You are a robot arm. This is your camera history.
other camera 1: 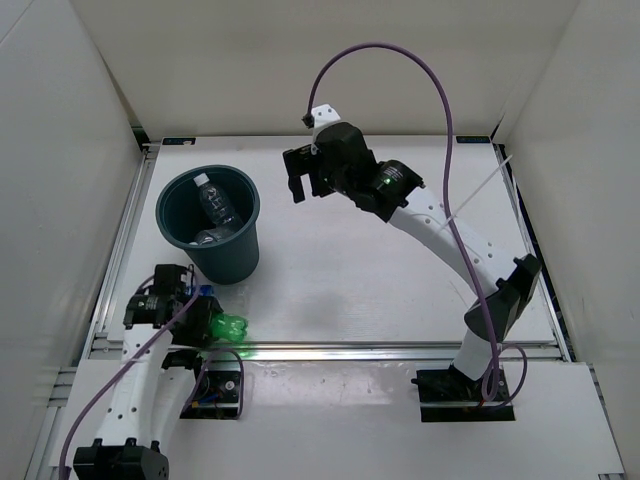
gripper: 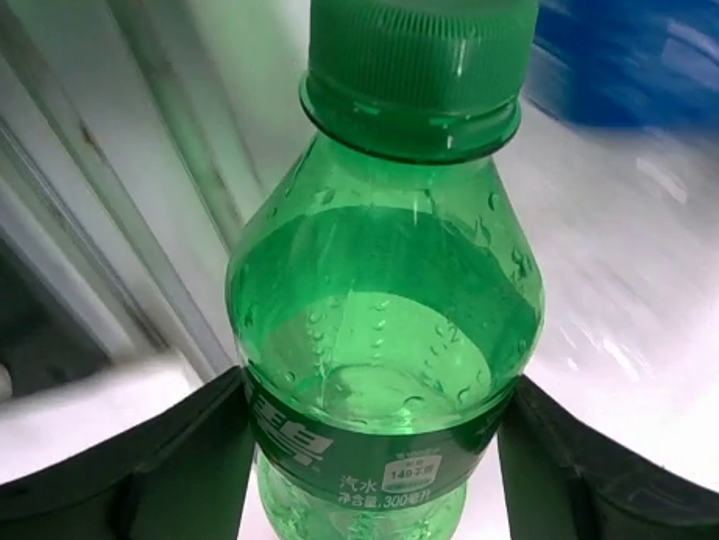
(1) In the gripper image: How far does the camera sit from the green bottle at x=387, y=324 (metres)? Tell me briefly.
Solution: Depth: 0.096 m.
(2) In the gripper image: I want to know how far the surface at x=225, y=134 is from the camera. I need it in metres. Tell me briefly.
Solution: Close to 0.180 m.
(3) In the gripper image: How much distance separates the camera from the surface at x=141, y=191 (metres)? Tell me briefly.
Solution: 0.191 m or so.
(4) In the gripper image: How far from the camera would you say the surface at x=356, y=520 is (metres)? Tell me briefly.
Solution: Maybe 0.126 m.
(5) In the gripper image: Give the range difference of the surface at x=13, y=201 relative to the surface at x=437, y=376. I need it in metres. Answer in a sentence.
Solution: The gap is 0.077 m.
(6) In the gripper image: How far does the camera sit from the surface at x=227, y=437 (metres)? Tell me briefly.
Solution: Estimated at 0.098 m.
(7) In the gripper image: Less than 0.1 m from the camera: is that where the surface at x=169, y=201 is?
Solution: No
